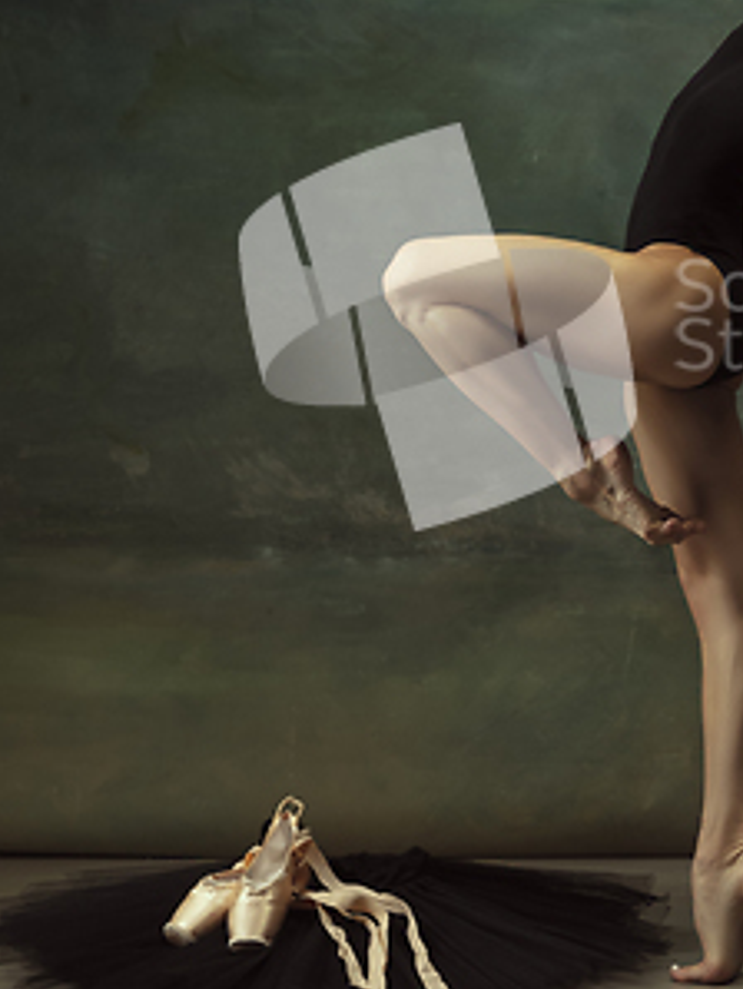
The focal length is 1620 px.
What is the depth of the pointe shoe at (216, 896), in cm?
318.2
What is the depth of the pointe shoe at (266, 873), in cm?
318.6
